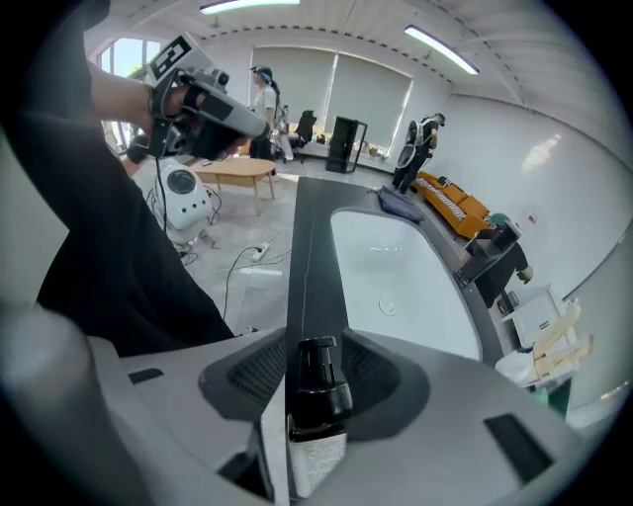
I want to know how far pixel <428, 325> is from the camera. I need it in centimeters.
28.8
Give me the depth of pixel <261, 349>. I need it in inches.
2.9
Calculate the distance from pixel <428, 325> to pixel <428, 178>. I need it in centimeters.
376.2
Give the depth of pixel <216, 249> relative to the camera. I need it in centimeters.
109.0
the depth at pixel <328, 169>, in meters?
2.859
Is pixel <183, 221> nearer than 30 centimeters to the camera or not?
no
